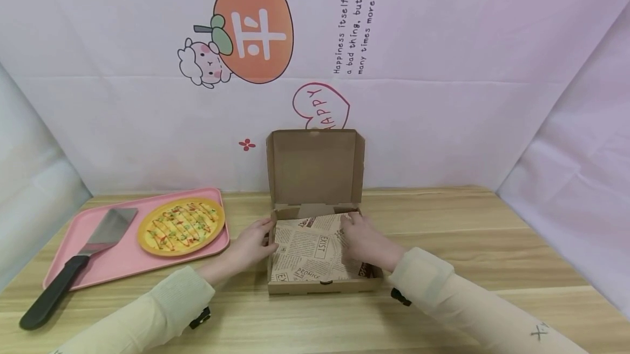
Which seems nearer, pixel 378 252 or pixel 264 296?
pixel 378 252

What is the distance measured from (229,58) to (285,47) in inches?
3.79

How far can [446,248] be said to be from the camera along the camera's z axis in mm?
514

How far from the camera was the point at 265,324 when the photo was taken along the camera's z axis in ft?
1.228

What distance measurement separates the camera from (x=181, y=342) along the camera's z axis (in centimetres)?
34.9

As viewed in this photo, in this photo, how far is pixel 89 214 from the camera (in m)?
0.540

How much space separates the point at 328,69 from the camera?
1.497 ft

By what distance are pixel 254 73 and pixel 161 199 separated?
38.4 cm

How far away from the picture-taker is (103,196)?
0.608 meters

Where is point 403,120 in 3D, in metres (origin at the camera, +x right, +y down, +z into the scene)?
(0.183, -0.129, 0.546)

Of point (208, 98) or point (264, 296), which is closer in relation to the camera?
point (264, 296)

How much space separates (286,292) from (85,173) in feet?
1.782

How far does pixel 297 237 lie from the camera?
1.678ft

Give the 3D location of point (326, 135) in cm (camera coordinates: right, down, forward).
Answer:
(2.3, -9.8, 54.3)

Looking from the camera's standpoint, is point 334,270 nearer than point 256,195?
Yes

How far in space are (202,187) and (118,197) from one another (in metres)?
0.216

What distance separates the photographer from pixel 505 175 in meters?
0.649

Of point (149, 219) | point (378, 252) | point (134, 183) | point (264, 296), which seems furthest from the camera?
point (134, 183)

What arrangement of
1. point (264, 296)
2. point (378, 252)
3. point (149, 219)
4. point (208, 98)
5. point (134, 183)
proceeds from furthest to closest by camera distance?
point (134, 183), point (149, 219), point (208, 98), point (264, 296), point (378, 252)

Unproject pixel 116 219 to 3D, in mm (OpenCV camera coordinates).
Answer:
(-538, 129, 661)

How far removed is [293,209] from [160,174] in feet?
1.073

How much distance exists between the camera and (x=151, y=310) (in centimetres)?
27.3

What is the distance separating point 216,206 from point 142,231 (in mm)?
151
